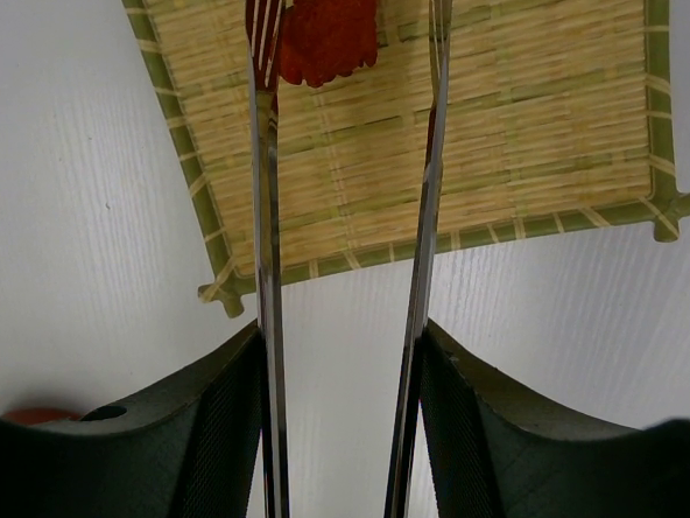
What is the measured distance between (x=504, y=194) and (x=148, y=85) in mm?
170

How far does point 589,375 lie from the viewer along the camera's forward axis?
0.821 feet

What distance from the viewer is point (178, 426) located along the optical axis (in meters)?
0.065

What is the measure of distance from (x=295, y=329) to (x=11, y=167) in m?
0.167

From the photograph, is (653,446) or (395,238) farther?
(395,238)

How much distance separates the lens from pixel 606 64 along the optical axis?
0.599 feet

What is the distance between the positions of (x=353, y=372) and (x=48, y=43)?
0.726 ft

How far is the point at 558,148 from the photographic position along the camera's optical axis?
0.643 feet

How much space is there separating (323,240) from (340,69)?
0.079 meters

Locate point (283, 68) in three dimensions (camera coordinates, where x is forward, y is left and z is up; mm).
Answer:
(179, 24, 75)

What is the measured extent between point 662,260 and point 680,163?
4.8cm

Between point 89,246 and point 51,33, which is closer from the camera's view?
point 51,33

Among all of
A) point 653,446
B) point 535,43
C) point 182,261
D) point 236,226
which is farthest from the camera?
point 182,261

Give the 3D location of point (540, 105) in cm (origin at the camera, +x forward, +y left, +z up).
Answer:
(19.2, -8.3, 6.5)

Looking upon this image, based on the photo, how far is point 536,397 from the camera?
83 millimetres

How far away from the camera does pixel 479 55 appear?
0.188m

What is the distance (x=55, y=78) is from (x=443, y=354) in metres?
0.218

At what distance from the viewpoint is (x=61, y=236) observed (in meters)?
0.245

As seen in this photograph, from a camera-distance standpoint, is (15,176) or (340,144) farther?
(15,176)

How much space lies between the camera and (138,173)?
8.93 inches

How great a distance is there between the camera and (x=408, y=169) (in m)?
0.209

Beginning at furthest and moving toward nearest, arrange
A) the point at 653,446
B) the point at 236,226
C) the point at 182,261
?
1. the point at 182,261
2. the point at 236,226
3. the point at 653,446

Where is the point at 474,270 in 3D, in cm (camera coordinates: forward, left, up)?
(23.1, -6.6, -0.6)
